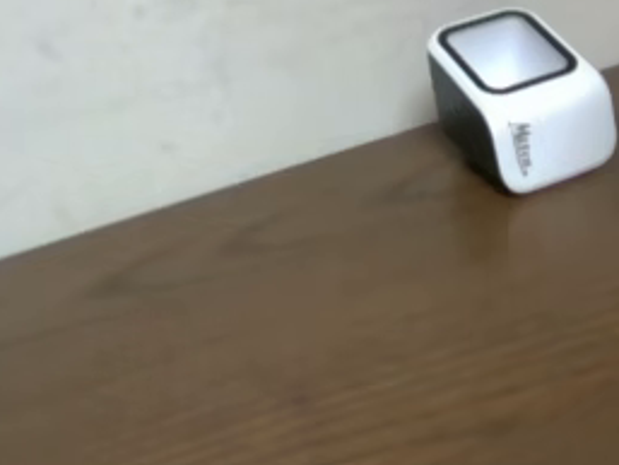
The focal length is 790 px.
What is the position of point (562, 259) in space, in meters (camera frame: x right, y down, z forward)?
(0.140, 0.015, 0.420)

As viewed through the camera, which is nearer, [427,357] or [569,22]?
[427,357]

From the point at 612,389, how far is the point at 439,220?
18.5 cm

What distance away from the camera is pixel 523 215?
1.544ft

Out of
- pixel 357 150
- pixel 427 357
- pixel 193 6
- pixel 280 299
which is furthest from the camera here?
pixel 357 150

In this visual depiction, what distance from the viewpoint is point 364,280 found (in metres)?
0.449

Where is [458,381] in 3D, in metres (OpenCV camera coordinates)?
(0.070, 0.069, 0.355)

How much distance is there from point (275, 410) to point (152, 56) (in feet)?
0.962

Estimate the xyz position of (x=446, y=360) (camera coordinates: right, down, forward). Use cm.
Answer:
(6.7, 6.2, 37.0)

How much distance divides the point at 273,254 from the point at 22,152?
196 mm

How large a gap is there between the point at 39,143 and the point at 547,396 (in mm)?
392

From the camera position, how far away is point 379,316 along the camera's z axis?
0.415 m

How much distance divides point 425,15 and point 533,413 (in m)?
0.357

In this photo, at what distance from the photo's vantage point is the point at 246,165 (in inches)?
23.79

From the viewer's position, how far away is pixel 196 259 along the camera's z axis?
1.691 feet

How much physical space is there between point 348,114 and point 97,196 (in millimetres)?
194

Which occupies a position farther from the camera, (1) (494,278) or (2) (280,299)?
(2) (280,299)

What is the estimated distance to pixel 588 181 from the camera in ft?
1.603

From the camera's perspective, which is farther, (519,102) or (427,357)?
(519,102)

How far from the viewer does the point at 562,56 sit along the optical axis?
495 millimetres

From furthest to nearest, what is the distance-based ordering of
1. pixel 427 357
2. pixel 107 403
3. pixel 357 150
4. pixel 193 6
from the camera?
pixel 357 150 → pixel 193 6 → pixel 107 403 → pixel 427 357

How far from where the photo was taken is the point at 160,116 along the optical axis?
0.576 meters

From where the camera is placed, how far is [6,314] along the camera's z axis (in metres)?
0.510
